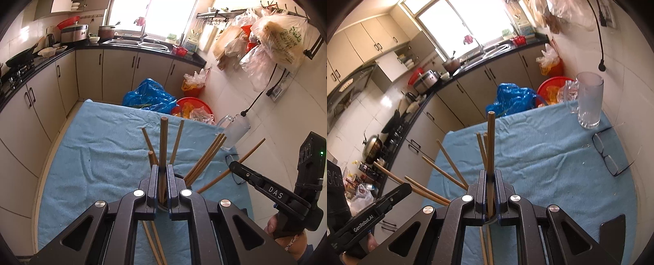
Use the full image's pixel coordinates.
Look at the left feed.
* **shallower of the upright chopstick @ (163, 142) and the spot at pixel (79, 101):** The upright chopstick @ (163, 142)
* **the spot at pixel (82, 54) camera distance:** 92.1 cm
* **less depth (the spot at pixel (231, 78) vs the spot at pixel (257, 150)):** The spot at pixel (257, 150)
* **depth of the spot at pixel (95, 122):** 39.9 cm
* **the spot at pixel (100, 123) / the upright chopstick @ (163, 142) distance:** 34.7 cm
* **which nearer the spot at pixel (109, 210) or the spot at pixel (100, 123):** The spot at pixel (109, 210)
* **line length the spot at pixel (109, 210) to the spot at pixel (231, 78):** 96.6 cm
